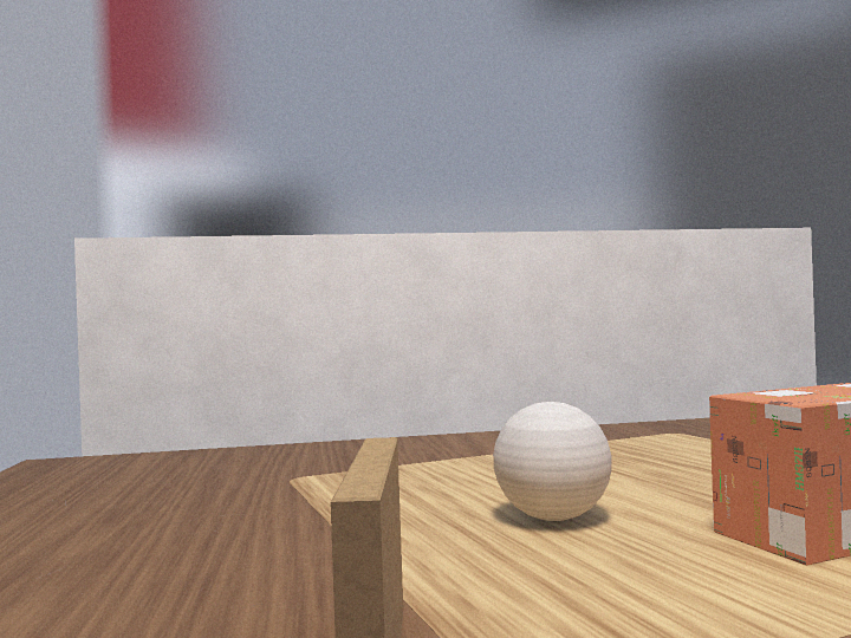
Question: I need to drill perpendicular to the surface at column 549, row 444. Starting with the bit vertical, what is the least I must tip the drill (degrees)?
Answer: 64 degrees

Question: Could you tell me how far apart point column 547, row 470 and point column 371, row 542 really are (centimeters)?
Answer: 20.0 cm

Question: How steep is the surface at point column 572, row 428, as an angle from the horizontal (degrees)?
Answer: 49 degrees

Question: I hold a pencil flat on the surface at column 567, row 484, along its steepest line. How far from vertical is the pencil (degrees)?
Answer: 12 degrees

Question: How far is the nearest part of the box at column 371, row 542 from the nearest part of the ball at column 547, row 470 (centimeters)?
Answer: 11.2 cm

